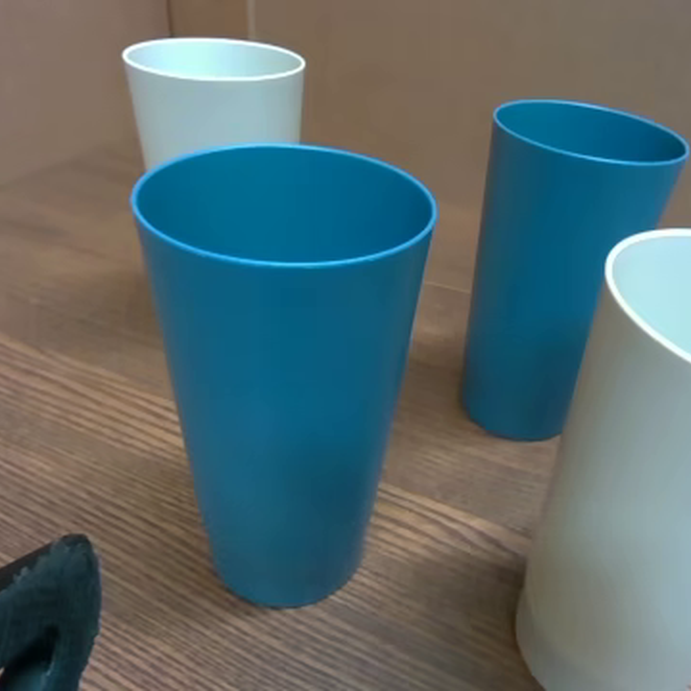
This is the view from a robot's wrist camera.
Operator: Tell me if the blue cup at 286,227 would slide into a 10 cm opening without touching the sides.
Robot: yep
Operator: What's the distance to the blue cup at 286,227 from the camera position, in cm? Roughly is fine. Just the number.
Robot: 24
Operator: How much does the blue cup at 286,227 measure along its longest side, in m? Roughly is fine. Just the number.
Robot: 0.17
